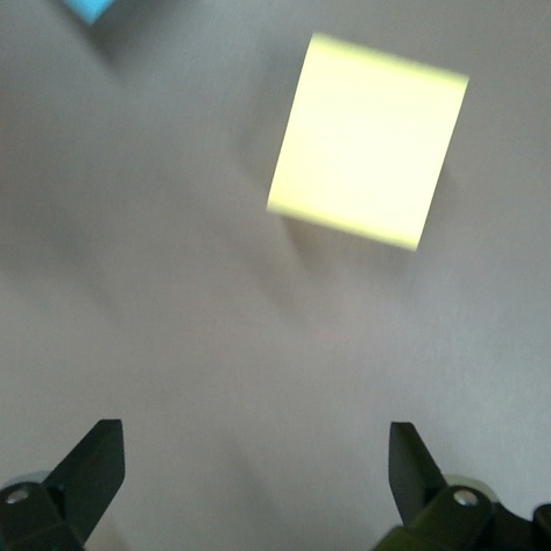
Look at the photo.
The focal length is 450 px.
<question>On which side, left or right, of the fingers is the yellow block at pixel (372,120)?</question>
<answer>right</answer>
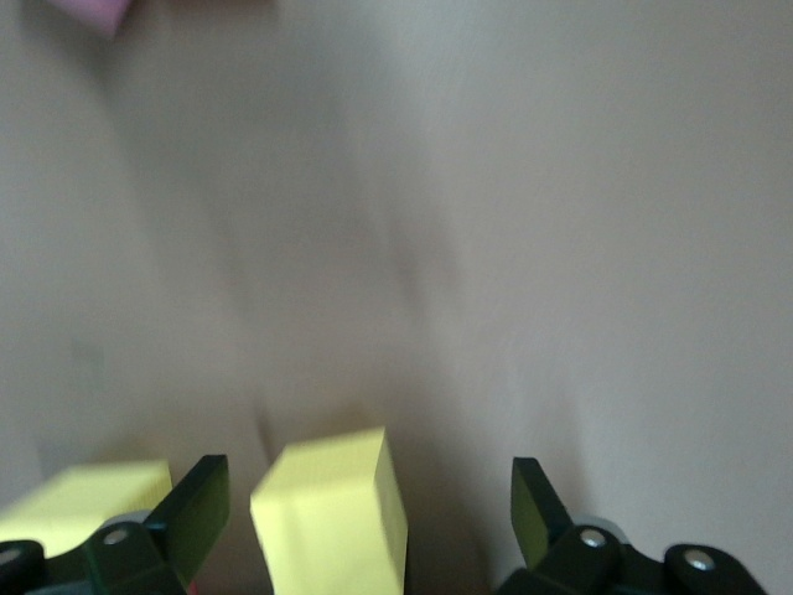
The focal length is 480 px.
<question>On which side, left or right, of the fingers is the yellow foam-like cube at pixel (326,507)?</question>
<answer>left</answer>
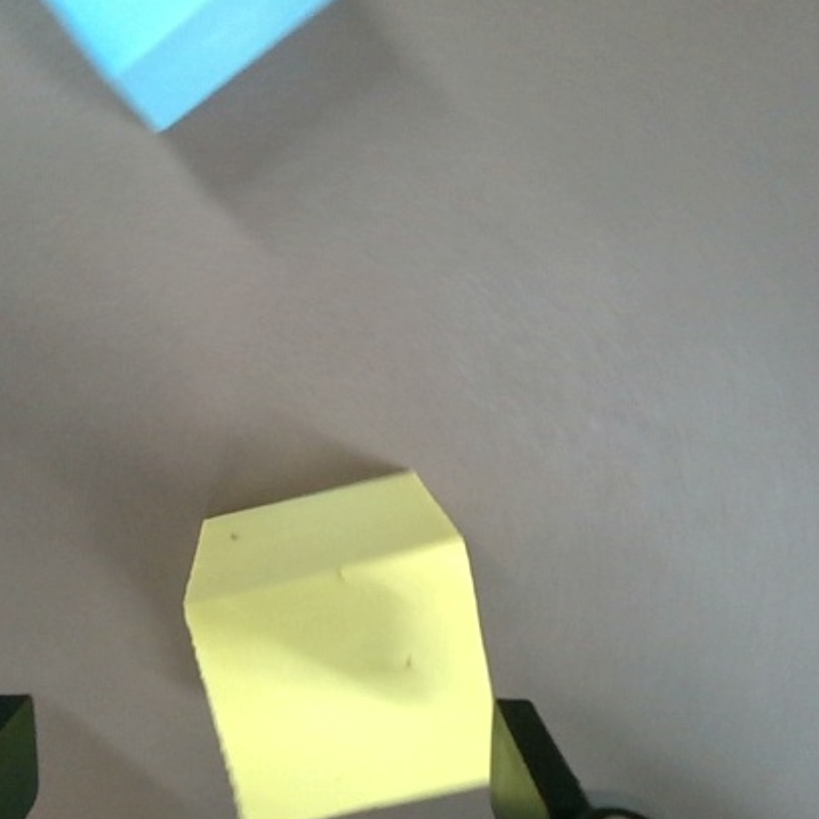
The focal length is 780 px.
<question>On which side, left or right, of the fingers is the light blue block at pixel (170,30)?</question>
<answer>left</answer>
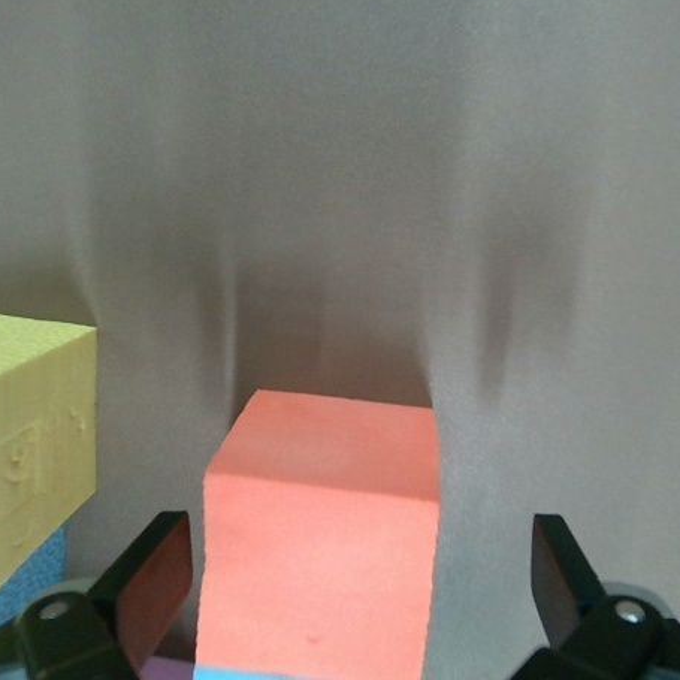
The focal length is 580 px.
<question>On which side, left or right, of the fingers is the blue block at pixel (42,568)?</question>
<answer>left</answer>
